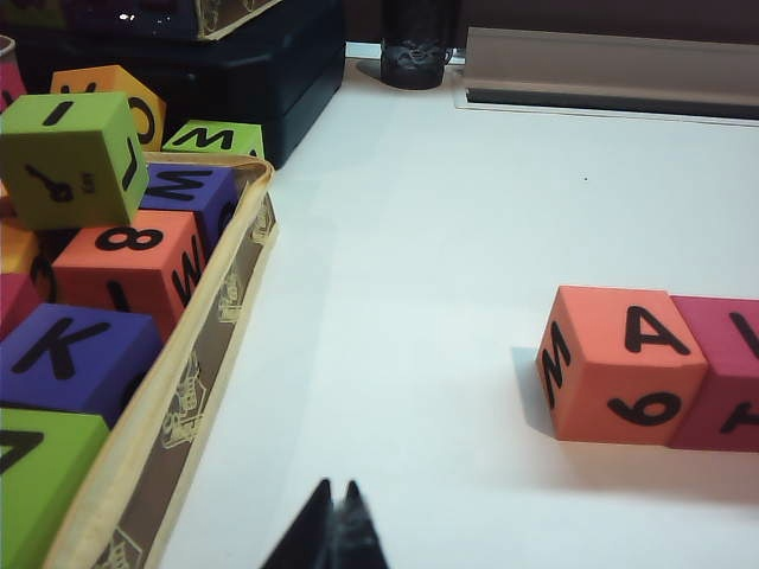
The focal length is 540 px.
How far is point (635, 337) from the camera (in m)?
0.233
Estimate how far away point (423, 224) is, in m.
0.399
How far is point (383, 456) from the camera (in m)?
0.242
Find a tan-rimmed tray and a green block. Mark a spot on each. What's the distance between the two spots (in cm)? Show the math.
Tan-rimmed tray: pixel (202, 356), depth: about 24.7 cm
Green block: pixel (75, 160), depth: about 25.3 cm
Difference in the image plane: about 11.0 cm
Depth difference = 25.3 - 24.7 = 0.6 cm
Distance = sqrt(difference in the image plane^2 + depth difference^2) = sqrt(11.0^2 + 0.6^2) = 11.0 cm
